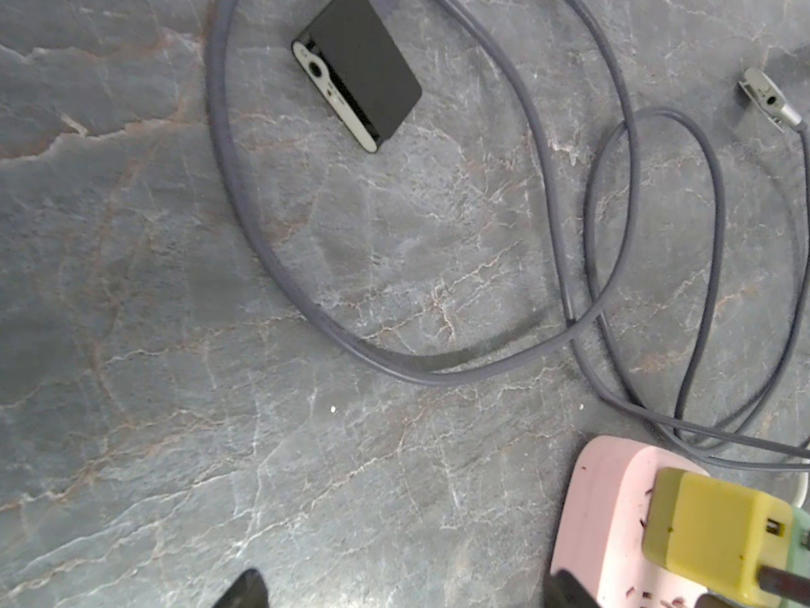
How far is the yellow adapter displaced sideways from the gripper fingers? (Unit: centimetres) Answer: Right 12.8 cm.
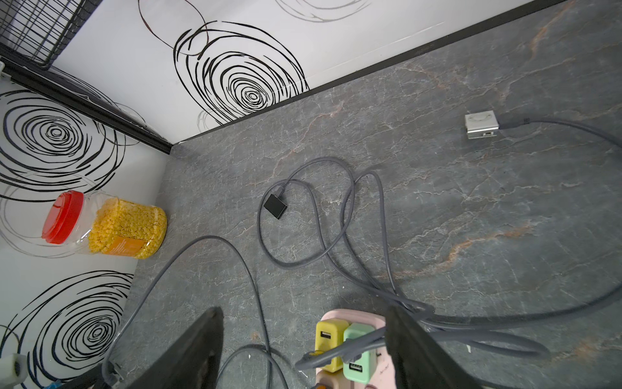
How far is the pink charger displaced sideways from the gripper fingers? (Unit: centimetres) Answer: Right 6.5 cm.
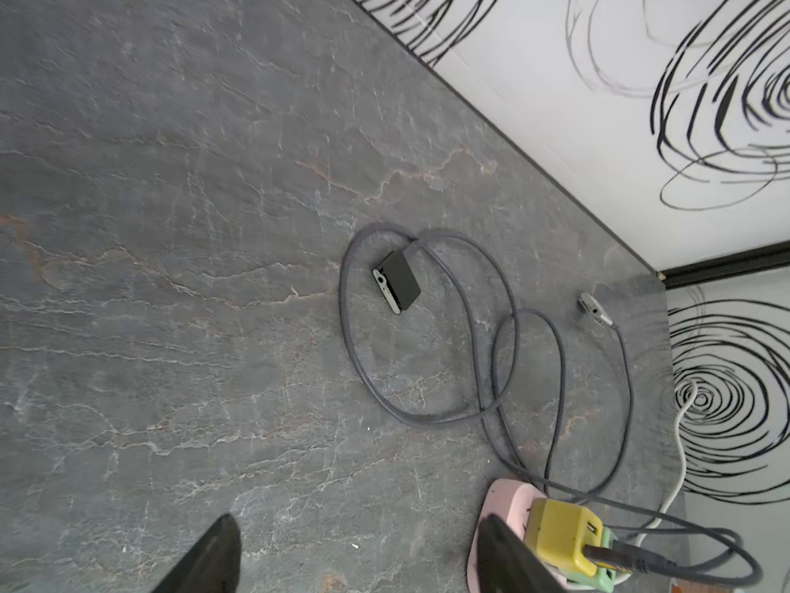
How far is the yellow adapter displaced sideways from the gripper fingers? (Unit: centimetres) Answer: Right 15.4 cm.
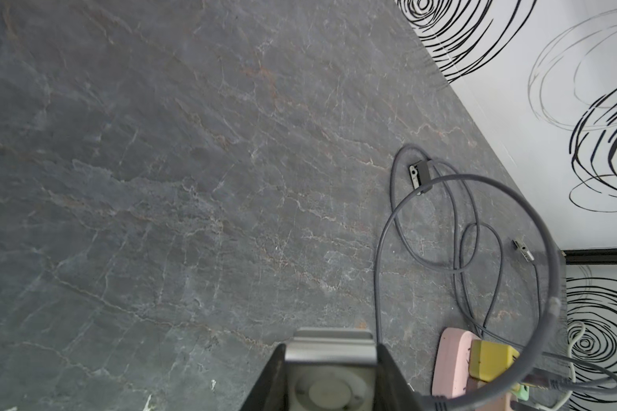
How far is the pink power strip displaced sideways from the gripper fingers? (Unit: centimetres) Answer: Right 14.7 cm.
